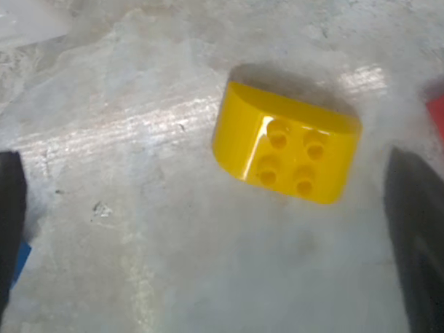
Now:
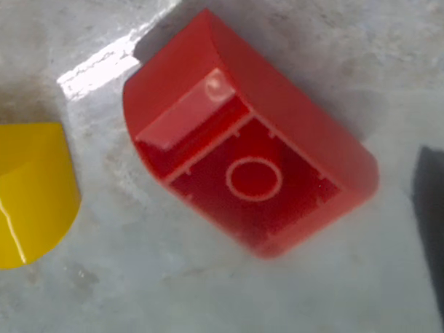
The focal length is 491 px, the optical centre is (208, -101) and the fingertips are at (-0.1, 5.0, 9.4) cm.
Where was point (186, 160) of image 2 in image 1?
out of view
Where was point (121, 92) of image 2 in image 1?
[424, 107]
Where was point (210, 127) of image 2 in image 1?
out of view
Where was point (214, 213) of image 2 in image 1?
out of view
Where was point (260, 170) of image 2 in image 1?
out of view
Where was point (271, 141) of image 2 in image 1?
out of view
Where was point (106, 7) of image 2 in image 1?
[426, 56]
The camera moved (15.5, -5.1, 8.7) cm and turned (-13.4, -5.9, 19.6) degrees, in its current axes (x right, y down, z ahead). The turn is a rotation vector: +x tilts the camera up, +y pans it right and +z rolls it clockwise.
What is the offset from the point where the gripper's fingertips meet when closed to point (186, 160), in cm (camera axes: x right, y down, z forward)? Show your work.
Same point in image 1: out of view, so can't triangulate
Depth ≈ 11.2 cm
Right of the camera ≈ -0.5 cm
Down from the camera ≈ 5.6 cm
Offset = (right, down, depth) - fingertips = (-0.5, 5.6, 11.2) - (-0.1, 5.0, 9.4) = (-0.4, 0.6, 1.8) cm
If I closed now, would that point be between the fingertips? maybe
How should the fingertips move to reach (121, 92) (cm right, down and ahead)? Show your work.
Same point in image 1: (424, 107)
Lens distortion: small
With the camera's turn undone = (424, 107) rotated by (13.4, 5.9, -19.6) degrees = (513, -100)
Parallax in x = 513 - 121 = 392 px
Pixels from centre = 513 - 208 = 305 px
Depth = (focal length * move right - pixels from centre * move ahead) / parallax = (491 * 15.5 - 305 * 8.7) / 392 = (7610.5 - 2653.5) / 392 = 4957 / 392 = 12.6 cm
Right of the camera ≈ -2.2 cm
Down from the camera ≈ 4.7 cm
Offset = (right, down, depth) - fingertips = (-2.2, 4.7, 12.6) - (-0.1, 5.0, 9.4) = (-2.1, -0.3, 3.2) cm
If I closed now, would that point be between the fingertips? no
